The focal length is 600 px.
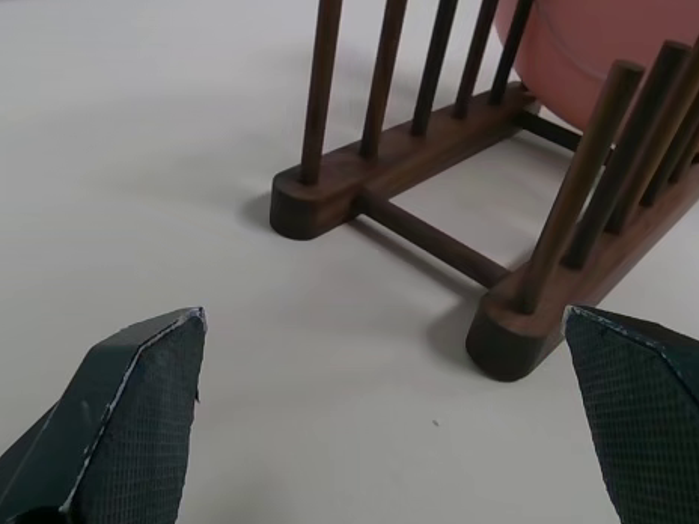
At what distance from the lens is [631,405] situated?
8.3cm

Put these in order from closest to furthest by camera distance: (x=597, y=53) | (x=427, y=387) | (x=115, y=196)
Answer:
1. (x=427, y=387)
2. (x=115, y=196)
3. (x=597, y=53)

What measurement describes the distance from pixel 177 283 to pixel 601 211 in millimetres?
143

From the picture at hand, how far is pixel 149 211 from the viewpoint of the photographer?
22.9cm

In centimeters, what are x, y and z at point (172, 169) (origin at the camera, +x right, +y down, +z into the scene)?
(-7.6, -4.0, 25.6)

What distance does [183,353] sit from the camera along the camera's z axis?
0.296 feet

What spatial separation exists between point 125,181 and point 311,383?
12.5cm

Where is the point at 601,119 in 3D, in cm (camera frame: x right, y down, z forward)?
(6.4, -3.6, 15.3)

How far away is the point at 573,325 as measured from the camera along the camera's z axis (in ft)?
0.339

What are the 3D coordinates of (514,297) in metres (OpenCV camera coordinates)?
(0.052, 0.011, 0.189)

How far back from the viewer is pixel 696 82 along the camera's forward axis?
7.87 inches

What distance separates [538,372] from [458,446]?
0.046m

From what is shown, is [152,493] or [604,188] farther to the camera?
[604,188]

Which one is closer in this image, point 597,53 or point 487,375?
point 487,375

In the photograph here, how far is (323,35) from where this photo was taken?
0.654ft

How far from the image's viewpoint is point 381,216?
237mm

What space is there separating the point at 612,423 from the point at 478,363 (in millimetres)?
102

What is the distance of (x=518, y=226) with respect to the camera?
270mm

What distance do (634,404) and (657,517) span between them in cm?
1.4

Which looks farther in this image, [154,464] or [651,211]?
[651,211]

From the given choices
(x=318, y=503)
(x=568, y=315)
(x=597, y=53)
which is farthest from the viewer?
(x=597, y=53)

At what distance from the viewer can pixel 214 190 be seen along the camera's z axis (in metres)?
0.249
